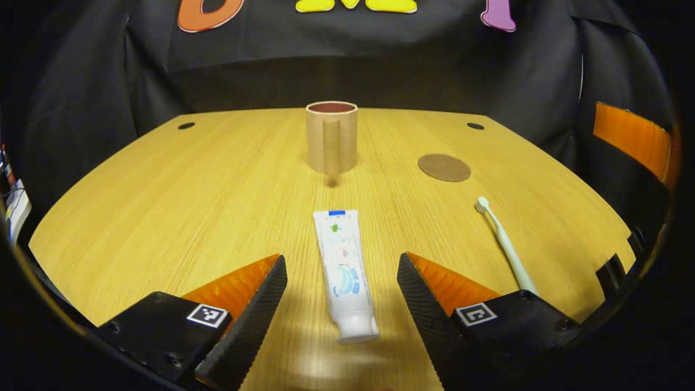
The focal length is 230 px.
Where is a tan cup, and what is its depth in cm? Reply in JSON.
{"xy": [329, 114], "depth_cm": 27.1}
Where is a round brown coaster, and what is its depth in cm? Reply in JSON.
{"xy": [438, 164], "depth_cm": 35.7}
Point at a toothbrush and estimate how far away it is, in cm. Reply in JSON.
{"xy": [482, 208], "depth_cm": 24.7}
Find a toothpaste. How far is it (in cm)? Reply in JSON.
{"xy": [338, 271], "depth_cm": 16.5}
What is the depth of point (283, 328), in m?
0.128
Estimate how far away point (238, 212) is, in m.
0.242
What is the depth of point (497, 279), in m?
0.160
